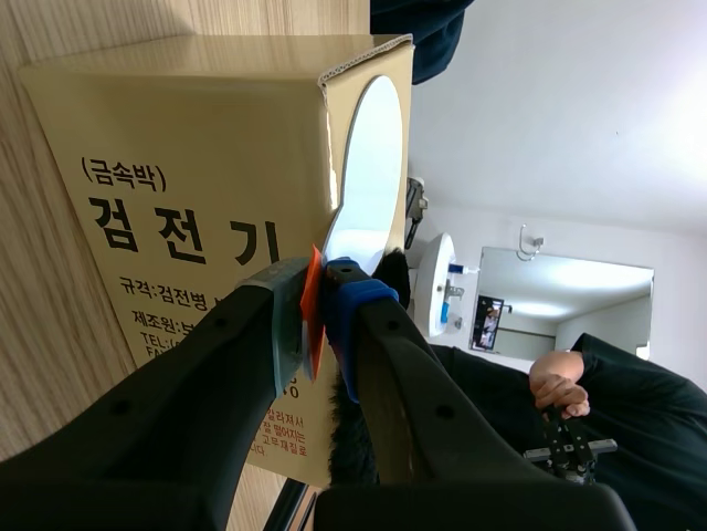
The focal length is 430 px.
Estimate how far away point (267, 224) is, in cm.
12.9
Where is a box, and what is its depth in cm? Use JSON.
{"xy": [197, 144], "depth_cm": 12.2}
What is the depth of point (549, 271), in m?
2.54
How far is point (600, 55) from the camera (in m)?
1.25
